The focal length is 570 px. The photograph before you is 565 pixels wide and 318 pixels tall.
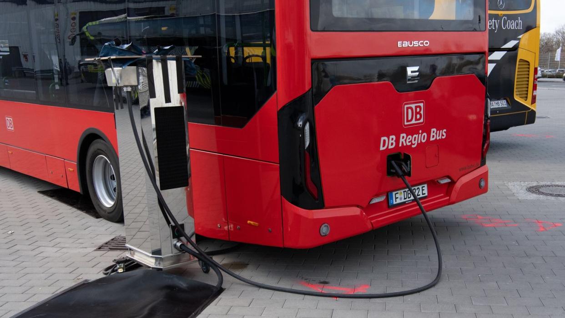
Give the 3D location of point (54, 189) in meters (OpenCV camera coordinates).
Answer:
(-3.60, 0.49, 8.95)

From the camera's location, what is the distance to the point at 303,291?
4.65 meters

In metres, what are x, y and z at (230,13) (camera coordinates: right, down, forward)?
(-0.42, -1.19, 4.64)

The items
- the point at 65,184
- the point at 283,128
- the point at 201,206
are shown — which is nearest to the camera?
the point at 283,128

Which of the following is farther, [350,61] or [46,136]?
[46,136]

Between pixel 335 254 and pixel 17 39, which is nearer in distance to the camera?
pixel 335 254

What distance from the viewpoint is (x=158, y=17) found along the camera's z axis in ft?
17.5

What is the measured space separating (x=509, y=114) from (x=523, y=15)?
197 centimetres

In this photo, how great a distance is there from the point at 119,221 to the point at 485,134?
440 centimetres

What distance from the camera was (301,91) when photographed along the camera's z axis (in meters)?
4.39

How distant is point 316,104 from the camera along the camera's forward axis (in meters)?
4.48

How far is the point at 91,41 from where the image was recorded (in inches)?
258

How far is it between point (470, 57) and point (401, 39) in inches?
41.8

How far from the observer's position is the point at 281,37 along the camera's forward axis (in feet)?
14.2

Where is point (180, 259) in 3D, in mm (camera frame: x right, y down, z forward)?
(-906, 896, 5031)

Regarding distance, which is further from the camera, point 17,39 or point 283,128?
point 17,39

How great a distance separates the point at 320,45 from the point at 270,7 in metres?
0.49

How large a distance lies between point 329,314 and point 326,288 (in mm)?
518

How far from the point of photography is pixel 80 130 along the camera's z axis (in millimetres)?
7004

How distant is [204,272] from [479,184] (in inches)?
118

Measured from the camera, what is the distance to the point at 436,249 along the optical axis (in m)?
5.70

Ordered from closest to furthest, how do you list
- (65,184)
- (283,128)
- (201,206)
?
(283,128), (201,206), (65,184)

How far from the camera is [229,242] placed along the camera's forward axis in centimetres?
605
